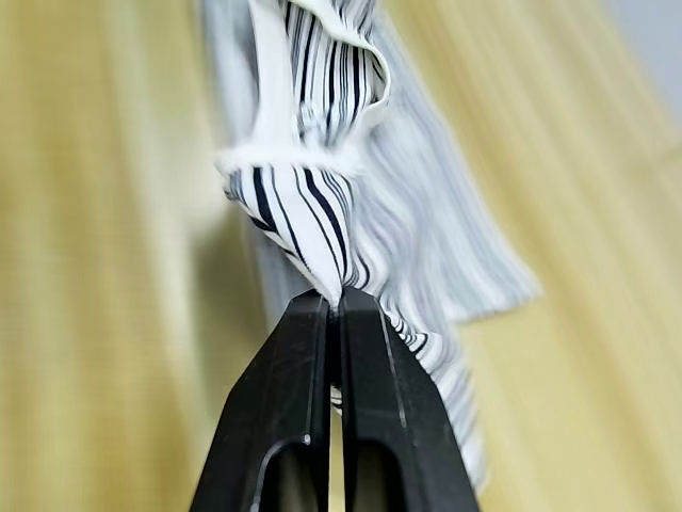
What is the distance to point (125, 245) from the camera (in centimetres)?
14.8

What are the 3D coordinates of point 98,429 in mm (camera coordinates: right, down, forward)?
(-91, 58, 122)

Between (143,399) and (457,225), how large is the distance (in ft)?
0.734

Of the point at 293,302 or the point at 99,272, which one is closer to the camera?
the point at 293,302

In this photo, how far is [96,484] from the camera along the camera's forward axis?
11.6 centimetres

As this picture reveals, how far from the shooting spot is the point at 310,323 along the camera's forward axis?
7.3 cm

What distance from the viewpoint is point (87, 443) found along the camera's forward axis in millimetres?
119

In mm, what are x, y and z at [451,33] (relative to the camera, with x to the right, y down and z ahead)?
(122, -264, 354)

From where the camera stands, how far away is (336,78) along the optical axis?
0.578 ft

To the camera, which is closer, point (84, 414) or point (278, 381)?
point (278, 381)

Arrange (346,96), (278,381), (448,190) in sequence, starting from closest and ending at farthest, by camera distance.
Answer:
(278,381) < (346,96) < (448,190)

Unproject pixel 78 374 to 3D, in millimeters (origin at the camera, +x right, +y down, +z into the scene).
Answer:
(-101, 39, 125)

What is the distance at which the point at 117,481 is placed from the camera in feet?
0.392

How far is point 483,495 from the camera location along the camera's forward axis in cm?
18.2

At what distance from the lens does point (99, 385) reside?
12.6 cm

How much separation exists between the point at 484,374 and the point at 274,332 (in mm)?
184

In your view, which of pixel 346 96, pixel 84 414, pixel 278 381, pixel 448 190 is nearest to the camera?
pixel 278 381

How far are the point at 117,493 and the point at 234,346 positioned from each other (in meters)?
0.066

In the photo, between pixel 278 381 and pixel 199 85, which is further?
pixel 199 85

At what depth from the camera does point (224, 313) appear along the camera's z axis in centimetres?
15.5

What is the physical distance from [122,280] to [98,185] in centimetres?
4.8

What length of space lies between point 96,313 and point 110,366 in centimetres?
2.3

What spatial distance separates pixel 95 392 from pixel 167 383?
2.5 centimetres
